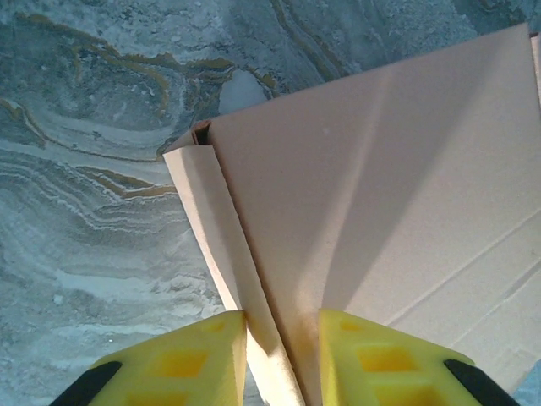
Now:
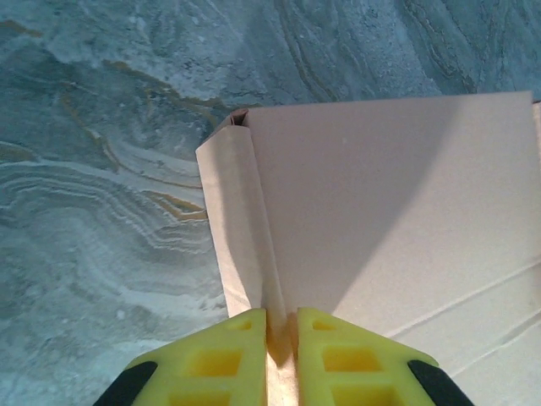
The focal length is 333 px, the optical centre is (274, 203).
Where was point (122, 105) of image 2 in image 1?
[43, 68]
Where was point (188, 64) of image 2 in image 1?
[127, 13]
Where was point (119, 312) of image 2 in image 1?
[56, 297]
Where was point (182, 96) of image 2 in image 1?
[120, 53]
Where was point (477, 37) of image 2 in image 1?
out of view
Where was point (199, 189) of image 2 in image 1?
[147, 162]
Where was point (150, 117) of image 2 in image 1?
[80, 82]
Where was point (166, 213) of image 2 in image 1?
[106, 191]
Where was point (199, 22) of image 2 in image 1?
out of view
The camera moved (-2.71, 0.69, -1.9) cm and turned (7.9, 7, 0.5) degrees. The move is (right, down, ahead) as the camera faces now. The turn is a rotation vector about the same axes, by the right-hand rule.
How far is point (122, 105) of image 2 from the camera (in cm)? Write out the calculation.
Same point in image 1: (43, 68)
Lens distortion: small
Without the rotation = (43, 68) rotated by (-7.9, -7, -0.5) degrees = (-11, 111)
Parallax in x = -11 - 122 = -133 px
Pixels from centre = -11 - 274 = -285 px
Depth = (focal length × move right - pixels from centre × move ahead) / parallax = (333 × (-2.71) - (-285) × (-1.9)) / (-133) = (-902.43 - 541.5) / (-133) = -1443.93 / (-133) = 10.9 cm
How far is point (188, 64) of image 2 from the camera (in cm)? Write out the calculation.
Same point in image 1: (127, 13)
Lens distortion: small
Without the rotation = (127, 13) rotated by (-7.9, -7, -0.5) degrees = (86, 62)
Parallax in x = 86 - 188 = -102 px
Pixels from centre = 86 - 274 = -188 px
Depth = (focal length × move right - pixels from centre × move ahead) / parallax = (333 × (-2.71) - (-188) × (-1.9)) / (-102) = (-902.43 - 357.2) / (-102) = -1259.63 / (-102) = 12.3 cm
